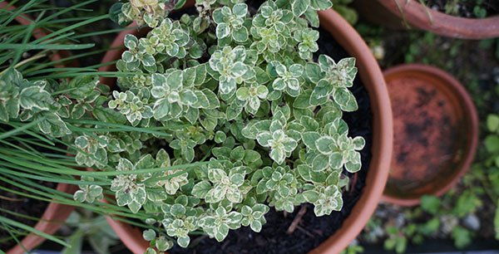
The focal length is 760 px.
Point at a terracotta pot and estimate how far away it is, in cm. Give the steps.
Location: (427, 133)
Edge pixels: (416, 204), (431, 66)
Apparent size = √((431 - 416)² + (204 - 66)²) = 139 px
True size ≈ 13.0 cm
Depth = focal length · true size / apparent size = 760 · 13.0 / 139 = 71.1 cm
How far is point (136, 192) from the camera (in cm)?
50.7
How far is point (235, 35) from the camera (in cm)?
51.1
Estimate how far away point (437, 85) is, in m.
0.716
